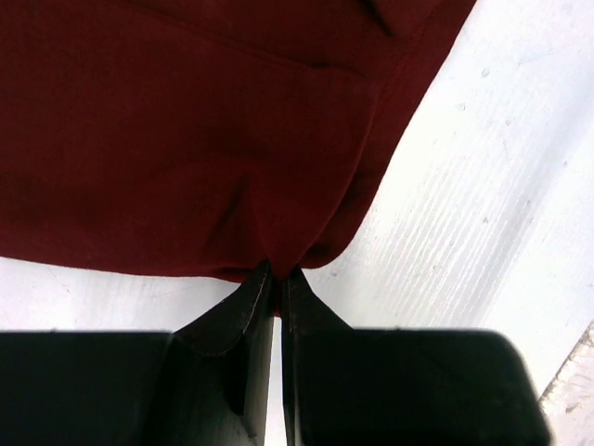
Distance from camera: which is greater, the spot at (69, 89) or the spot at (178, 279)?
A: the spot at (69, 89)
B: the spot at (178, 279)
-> B: the spot at (178, 279)
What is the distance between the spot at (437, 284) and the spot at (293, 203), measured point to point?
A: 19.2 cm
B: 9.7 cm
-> B: 9.7 cm
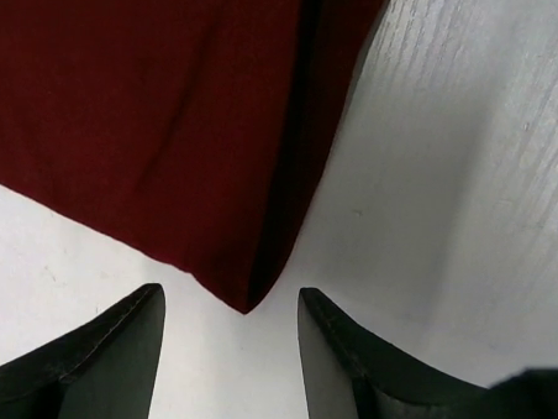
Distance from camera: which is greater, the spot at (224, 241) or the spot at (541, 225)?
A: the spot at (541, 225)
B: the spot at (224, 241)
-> B: the spot at (224, 241)
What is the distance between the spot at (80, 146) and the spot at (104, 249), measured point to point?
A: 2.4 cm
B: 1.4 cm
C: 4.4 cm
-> C: 4.4 cm
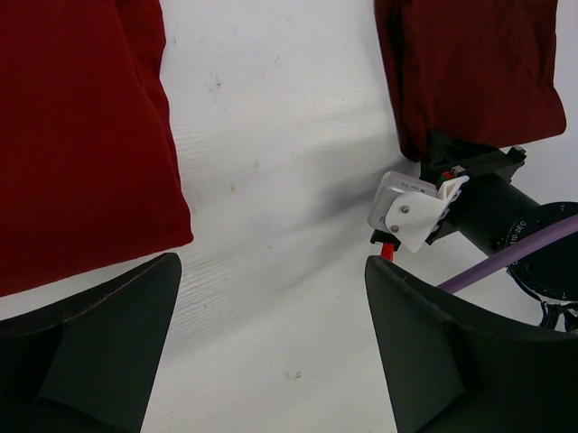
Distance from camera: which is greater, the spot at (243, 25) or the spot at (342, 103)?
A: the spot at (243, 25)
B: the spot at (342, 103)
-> B: the spot at (342, 103)
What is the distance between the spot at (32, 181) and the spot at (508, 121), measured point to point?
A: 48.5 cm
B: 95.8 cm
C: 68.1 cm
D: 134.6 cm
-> A: 48.5 cm
